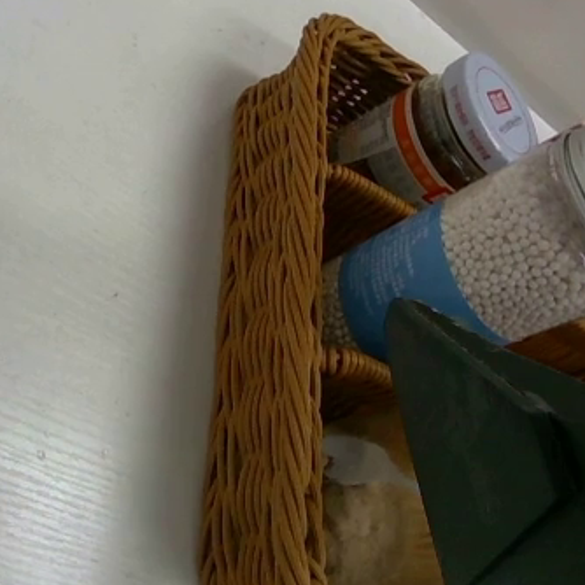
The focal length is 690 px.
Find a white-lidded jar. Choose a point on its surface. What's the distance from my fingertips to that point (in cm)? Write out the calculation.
Where the fingertips would meet: pixel (182, 315), depth ≈ 14.9 cm
White-lidded jar: pixel (570, 233), depth ≈ 20.9 cm
Forward = object depth - fingertip depth = 20.9 - 14.9 = 6.0 cm
Right of the fingertips ≈ 11.7 cm
Down from the fingertips ≈ -1.8 cm
Total distance = √(forward² + right² + down²) = √(6.0² + 11.7² + (-1.8)²) = 13.3 cm
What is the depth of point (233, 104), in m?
0.36
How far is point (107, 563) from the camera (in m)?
0.23
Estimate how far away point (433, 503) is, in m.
0.12
